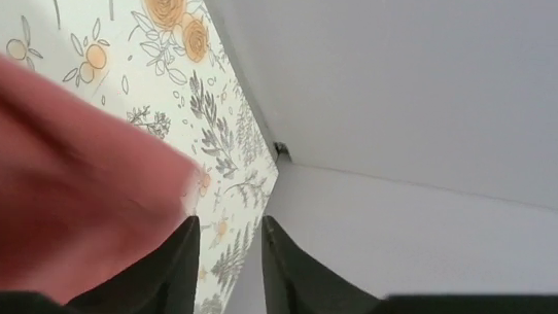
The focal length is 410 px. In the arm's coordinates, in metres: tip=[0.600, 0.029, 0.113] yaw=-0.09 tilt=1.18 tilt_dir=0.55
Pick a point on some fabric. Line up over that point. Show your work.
Fabric: at (34, 193)
Where the gripper would land: (97, 195)
Gap right in the picture ≈ -0.024 m
Gap up in the picture ≈ 0.008 m
Picture right, in the arm's axes = (cos(yaw), sin(yaw)) = (cos(-0.09), sin(-0.09)) = (0.996, -0.090)
Picture up, in the arm's axes = (-sin(yaw), cos(yaw)) = (0.090, 0.996)
Move = gap right × picture right + gap up × picture up = -0.024 × (0.996, -0.090) + 0.008 × (0.090, 0.996) = (-0.023, 0.010) m
New position = tip + move = (0.600, 0.029) + (-0.023, 0.010) = (0.577, 0.039) m
Distance to move = √((-0.023)² + 0.010²) = 0.025 m
Lined up to begin with (within 0.02 m)? 0.025 ≥ 0.02, so no
